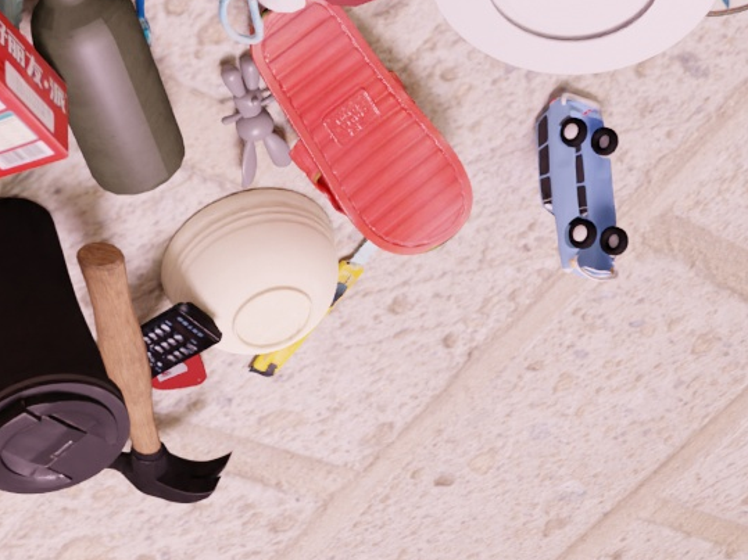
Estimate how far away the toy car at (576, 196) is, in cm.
103.4
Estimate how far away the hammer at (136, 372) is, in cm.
102.2
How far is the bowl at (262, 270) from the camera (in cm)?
103.5
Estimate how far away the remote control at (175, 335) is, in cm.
103.2
